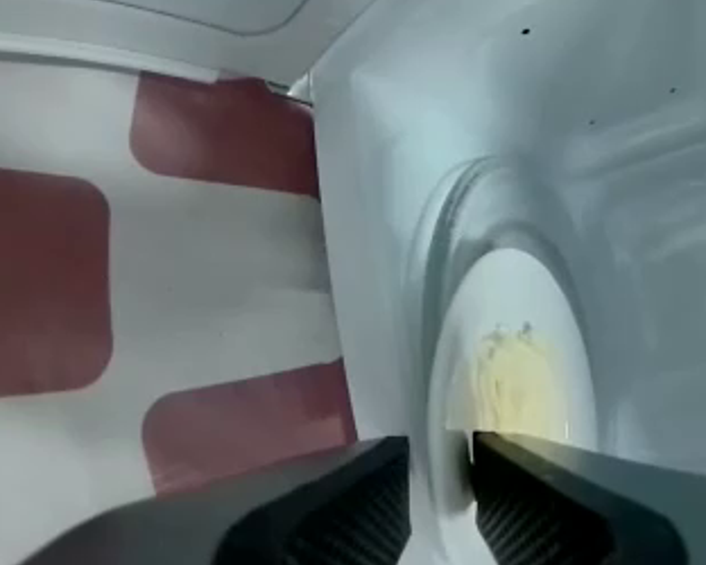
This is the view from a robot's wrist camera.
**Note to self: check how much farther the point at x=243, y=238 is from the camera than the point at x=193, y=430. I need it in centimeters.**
2.1 centimetres

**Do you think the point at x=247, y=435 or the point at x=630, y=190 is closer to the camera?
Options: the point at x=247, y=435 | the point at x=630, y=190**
the point at x=247, y=435

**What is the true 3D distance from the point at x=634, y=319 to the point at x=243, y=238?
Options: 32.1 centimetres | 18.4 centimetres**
32.1 centimetres

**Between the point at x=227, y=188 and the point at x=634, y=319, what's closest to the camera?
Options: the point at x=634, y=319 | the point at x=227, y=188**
the point at x=227, y=188

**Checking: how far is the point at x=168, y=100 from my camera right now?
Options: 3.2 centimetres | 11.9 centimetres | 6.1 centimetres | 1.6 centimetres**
11.9 centimetres

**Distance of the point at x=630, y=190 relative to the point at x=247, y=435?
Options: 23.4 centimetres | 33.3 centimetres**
33.3 centimetres

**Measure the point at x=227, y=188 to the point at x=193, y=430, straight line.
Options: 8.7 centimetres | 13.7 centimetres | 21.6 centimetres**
8.7 centimetres

